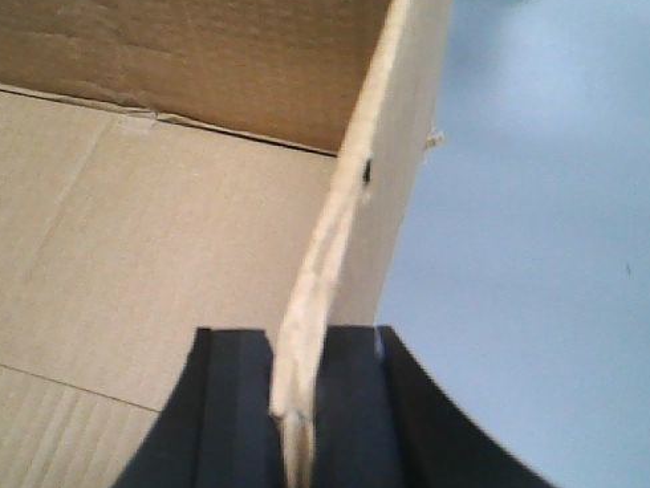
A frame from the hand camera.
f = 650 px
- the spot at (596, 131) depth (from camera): 1.112 m
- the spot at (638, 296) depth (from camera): 1.063 m
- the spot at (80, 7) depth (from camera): 0.293 m
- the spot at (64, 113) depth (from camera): 0.343 m
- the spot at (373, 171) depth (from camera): 0.140 m
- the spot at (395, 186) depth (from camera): 0.212 m
